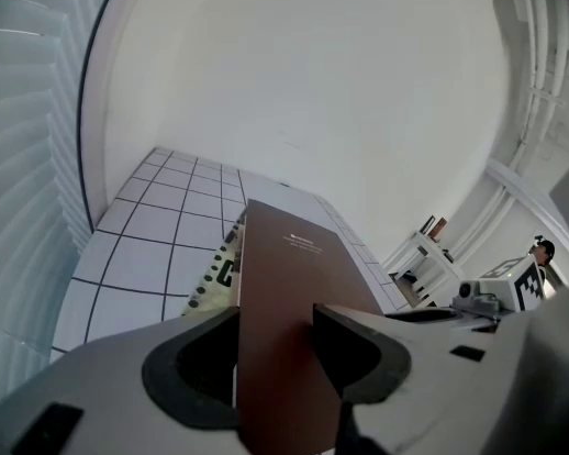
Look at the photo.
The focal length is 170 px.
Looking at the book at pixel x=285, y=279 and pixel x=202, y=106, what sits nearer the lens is the book at pixel x=285, y=279.
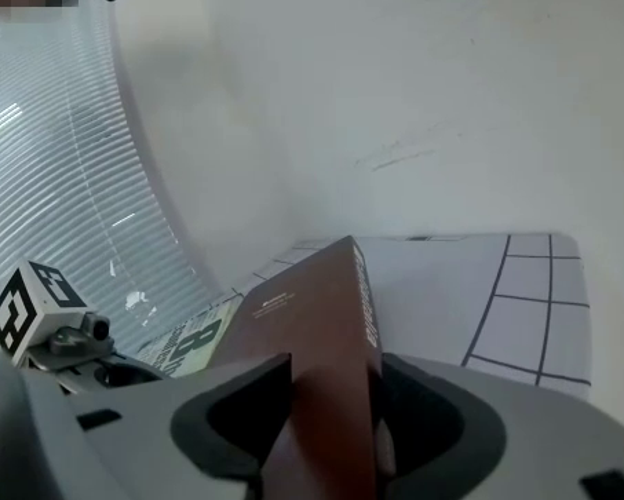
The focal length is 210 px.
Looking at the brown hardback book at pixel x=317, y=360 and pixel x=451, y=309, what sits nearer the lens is the brown hardback book at pixel x=317, y=360.
